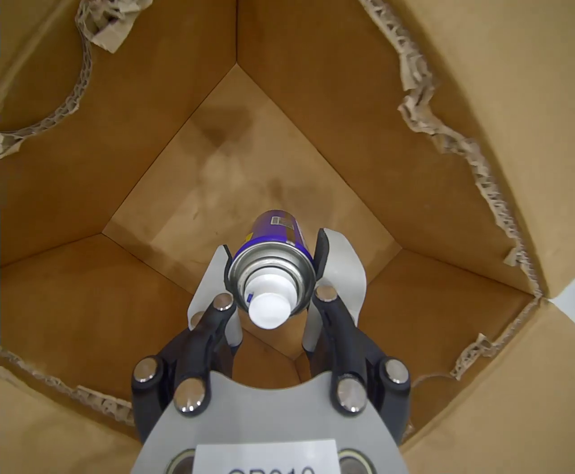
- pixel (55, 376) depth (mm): 103
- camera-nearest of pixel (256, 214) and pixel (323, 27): pixel (323, 27)
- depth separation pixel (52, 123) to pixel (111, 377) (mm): 35
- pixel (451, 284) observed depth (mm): 214
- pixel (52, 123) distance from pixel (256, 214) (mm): 180
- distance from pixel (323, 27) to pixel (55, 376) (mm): 232
